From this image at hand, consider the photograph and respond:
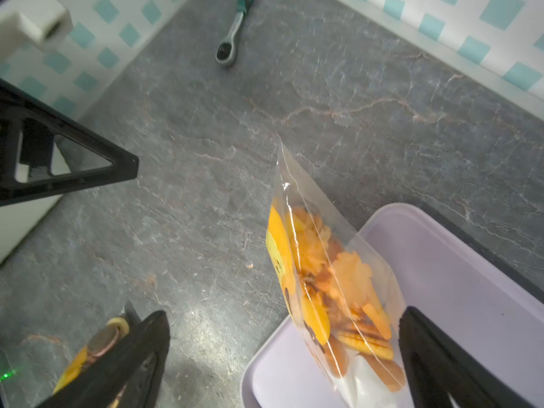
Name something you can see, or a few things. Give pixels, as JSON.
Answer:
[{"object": "cookies", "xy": [348, 276]}]

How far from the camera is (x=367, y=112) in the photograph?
0.28m

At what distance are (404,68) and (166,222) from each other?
0.37 m

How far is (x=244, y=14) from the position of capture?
0.36m

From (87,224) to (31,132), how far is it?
0.866ft

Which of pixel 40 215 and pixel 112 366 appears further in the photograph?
pixel 40 215

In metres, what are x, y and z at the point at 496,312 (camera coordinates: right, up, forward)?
(0.214, -0.097, 0.215)

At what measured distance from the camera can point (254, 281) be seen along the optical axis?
282 millimetres

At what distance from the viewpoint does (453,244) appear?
22.9cm

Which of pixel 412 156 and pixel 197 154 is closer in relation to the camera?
pixel 412 156

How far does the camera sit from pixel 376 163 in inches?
10.67

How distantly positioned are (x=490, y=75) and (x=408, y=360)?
13.20 inches

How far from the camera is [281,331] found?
0.859 ft

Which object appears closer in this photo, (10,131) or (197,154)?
(10,131)

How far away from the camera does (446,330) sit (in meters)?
0.22

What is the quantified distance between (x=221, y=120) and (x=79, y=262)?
28.5cm

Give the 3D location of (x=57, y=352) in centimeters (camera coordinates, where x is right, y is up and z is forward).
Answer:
(-29.3, -18.9, 33.2)

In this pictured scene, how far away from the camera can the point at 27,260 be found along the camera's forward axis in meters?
0.38
